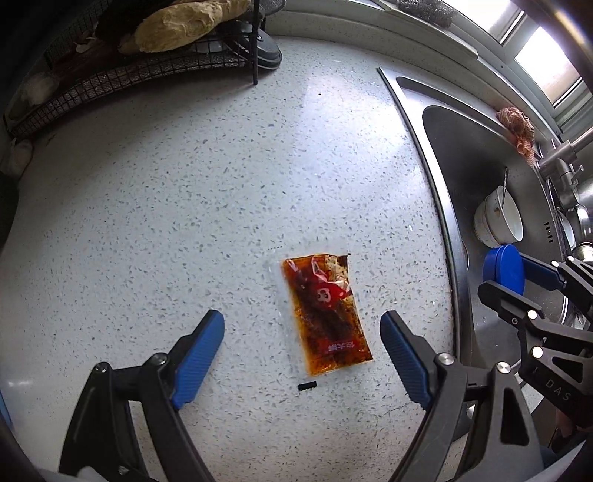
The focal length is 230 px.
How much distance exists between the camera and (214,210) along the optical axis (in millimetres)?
130

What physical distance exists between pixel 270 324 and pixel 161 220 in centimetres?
9.4

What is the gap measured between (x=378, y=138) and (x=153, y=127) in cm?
19.2

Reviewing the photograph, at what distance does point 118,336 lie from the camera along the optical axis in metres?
0.099

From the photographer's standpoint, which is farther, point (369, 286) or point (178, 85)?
point (178, 85)

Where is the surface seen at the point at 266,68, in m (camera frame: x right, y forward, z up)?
(-0.033, 0.162, 0.171)

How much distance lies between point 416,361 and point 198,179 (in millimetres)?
156

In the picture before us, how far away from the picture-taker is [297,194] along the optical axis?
0.464ft

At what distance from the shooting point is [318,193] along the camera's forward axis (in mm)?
144

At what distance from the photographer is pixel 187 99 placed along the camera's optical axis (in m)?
0.151

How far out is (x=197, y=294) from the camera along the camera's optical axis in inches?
4.56

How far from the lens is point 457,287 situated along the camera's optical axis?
141 millimetres

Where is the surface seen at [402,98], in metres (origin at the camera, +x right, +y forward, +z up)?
(0.112, 0.189, 0.165)

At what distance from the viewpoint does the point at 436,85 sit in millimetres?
233

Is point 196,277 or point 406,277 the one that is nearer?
point 196,277

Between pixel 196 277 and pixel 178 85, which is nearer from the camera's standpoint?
pixel 196 277

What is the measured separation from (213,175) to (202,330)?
3.85 inches

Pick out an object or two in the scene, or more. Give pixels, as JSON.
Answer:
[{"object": "wire rack", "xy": [122, 78]}, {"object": "clear sauce packet", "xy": [326, 315]}]
